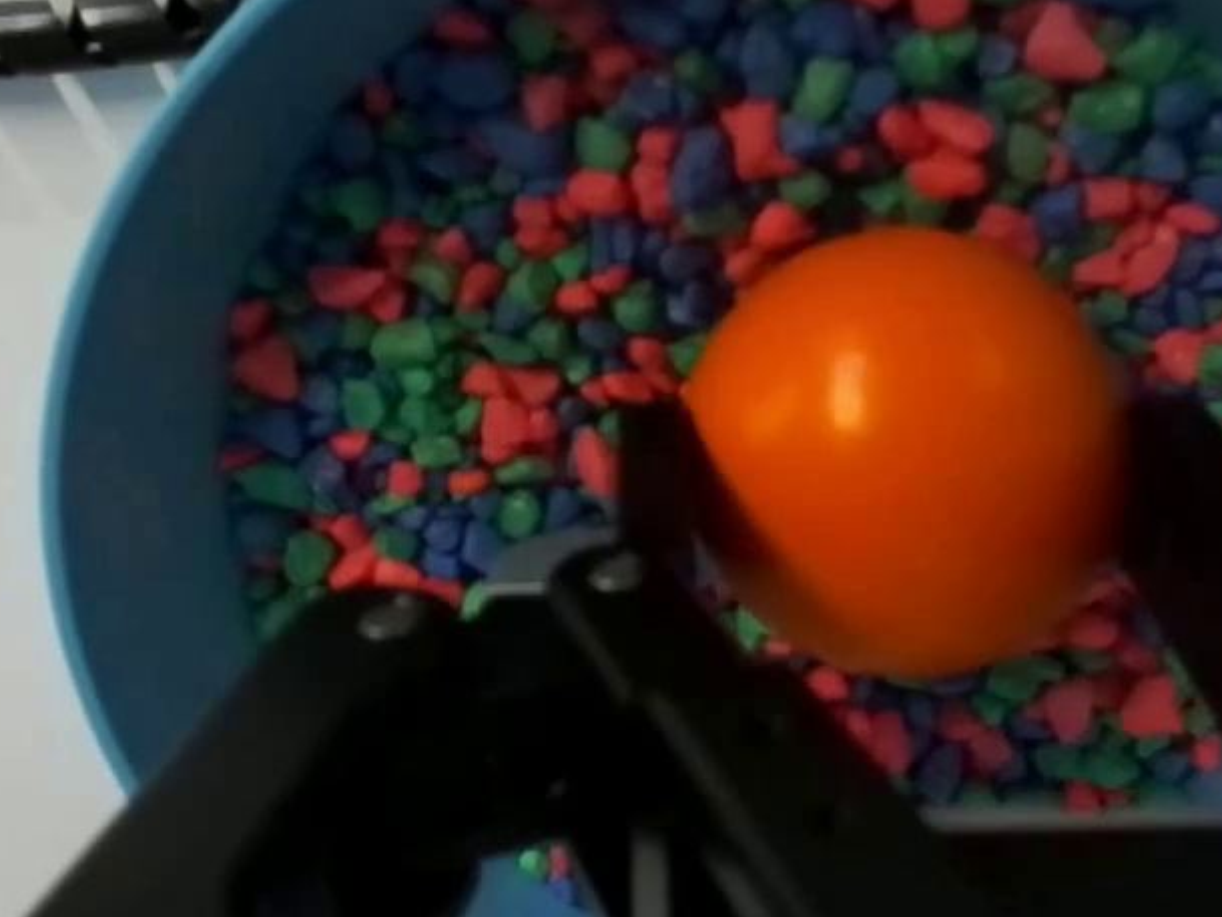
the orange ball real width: 5 cm.
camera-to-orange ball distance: 15 cm.
